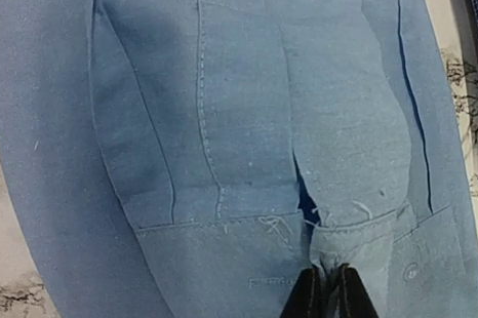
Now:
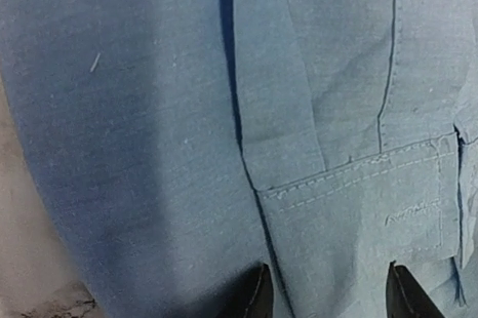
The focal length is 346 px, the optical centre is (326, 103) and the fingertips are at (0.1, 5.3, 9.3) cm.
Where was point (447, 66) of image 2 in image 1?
[260, 135]
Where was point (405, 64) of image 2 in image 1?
[214, 137]
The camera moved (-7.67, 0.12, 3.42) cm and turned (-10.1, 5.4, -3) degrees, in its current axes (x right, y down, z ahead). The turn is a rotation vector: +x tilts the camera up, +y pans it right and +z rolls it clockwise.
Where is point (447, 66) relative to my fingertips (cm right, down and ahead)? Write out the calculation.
Match in image 1: (260, 135)
Lens distortion: small
With the camera's turn undone = (260, 135) rotated by (10.1, -5.4, 3) degrees = (225, 69)
Parallax in x = 225 - 447 = -222 px
Pixels from centre = 225 - 326 = -101 px
Depth = (focal length * move right - pixels from centre * move ahead) / parallax = (346 * (-7.67) - (-101) * 3.42) / (-222) = (-2653.82 - (-345.42)) / (-222) = -2308.4 / (-222) = 10.4 cm
Right of the camera ≈ 3.8 cm
Down from the camera ≈ -1.2 cm
Offset = (right, down, depth) - fingertips = (3.8, -1.2, 10.4) - (0.1, 5.3, 9.3) = (3.7, -6.5, 1.1) cm
Between the fingers? no
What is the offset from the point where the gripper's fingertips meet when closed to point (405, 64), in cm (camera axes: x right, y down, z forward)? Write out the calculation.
Match in image 1: (214, 137)
Lens distortion: small
With the camera's turn undone = (214, 137) rotated by (10.1, -5.4, 3) degrees = (177, 69)
Parallax in x = 177 - 405 = -228 px
Pixels from centre = 177 - 326 = -149 px
Depth = (focal length * move right - pixels from centre * move ahead) / parallax = (346 * (-7.67) - (-149) * 3.42) / (-228) = (-2653.82 - (-509.58)) / (-228) = -2144.24 / (-228) = 9.4 cm
Right of the camera = (x - centre x) * depth / focal length = (405 - 326) * 9.4 / 346 = 2.1 cm
Down from the camera = (y - centre y) * depth / focal length = (64 - 103) * 9.4 / 346 = -1.1 cm
Offset = (right, down, depth) - fingertips = (2.1, -1.1, 9.4) - (0.1, 5.3, 9.3) = (2.0, -6.4, 0.1) cm
Between the fingers? no
